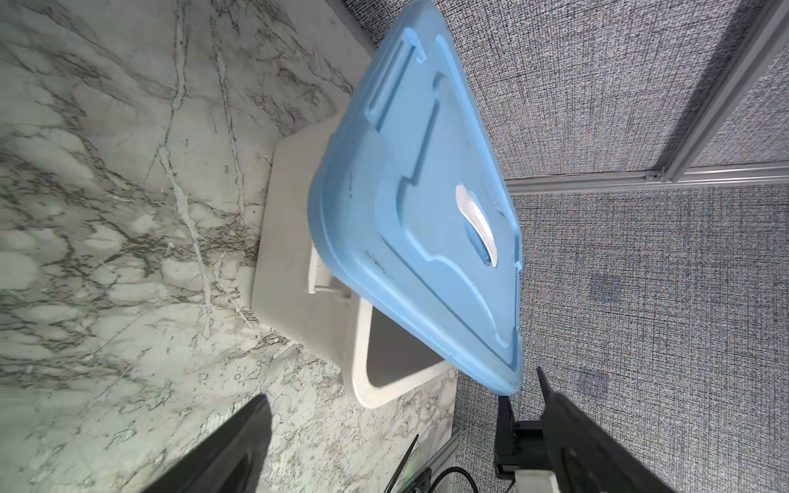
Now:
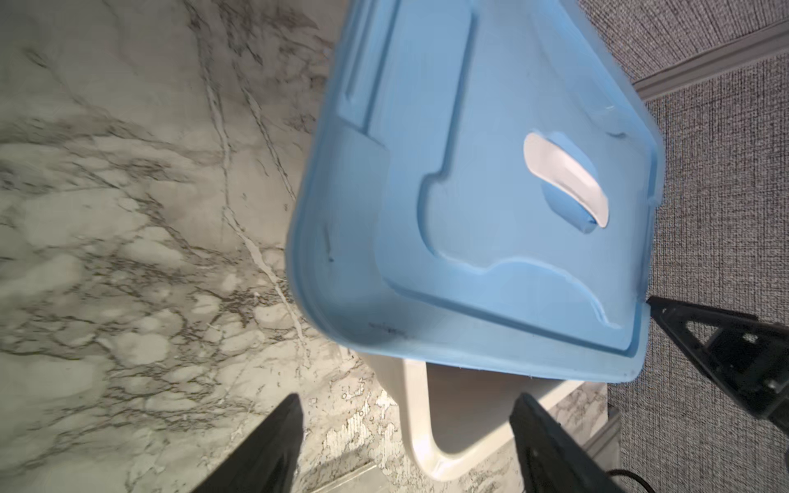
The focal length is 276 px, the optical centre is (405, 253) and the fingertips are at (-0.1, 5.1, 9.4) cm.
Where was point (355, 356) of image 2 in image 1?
[258, 337]
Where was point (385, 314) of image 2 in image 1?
[375, 249]
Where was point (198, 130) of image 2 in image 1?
[154, 59]
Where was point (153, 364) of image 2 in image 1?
[6, 291]
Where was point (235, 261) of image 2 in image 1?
[157, 203]
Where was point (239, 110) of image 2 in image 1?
[205, 61]
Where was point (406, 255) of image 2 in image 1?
[389, 220]
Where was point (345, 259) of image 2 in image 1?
[358, 200]
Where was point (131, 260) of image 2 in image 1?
[20, 158]
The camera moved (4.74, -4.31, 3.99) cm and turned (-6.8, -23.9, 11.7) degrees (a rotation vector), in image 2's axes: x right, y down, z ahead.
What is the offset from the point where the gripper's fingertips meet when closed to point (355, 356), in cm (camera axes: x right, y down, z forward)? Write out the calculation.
In image 1: (258, 337)
Lens distortion: small
Corrected for the turn = (258, 337) rotated by (6.8, 23.9, -11.7) degrees = (400, 309)
Shift in y = 309 - 356 = -47 px
Pixels from centre = 309 - 253 = 56 px
Depth = (focal length * move down - pixels from centre * move ahead) / shift = (276 * (-4.31) - 56 * 3.99) / (-47) = (-1189.56 - 223.44) / (-47) = -1413 / (-47) = 30.1 cm
Right of the camera ~ -5.5 cm
Down from the camera ~ 10.6 cm
Offset = (right, down, depth) - fingertips = (-5.5, 10.6, 30.1) - (-0.1, 5.1, 9.4) = (-5.4, 5.5, 20.7) cm
Between the fingers? no
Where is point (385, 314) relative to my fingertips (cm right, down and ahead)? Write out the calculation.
In image 1: (375, 249)
Lens distortion: small
Corrected for the turn = (375, 249) rotated by (6.8, 23.9, -11.7) degrees = (489, 209)
Shift in y = 209 - 314 = -105 px
Pixels from centre = 209 - 253 = -44 px
Depth = (focal length * move down - pixels from centre * move ahead) / shift = (276 * (-4.31) - (-44) * 3.99) / (-105) = (-1189.56 - (-175.56)) / (-105) = -1014 / (-105) = 9.7 cm
Right of the camera = (x - centre x) * depth / focal length = (385 - 405) * 9.7 / 276 = -0.7 cm
Down from the camera = (y - centre y) * depth / focal length = (314 - 253) * 9.7 / 276 = 2.1 cm
Offset = (right, down, depth) - fingertips = (-0.7, 2.1, 9.7) - (-0.1, 5.1, 9.4) = (-0.6, -3.0, 0.3) cm
Between the fingers? no
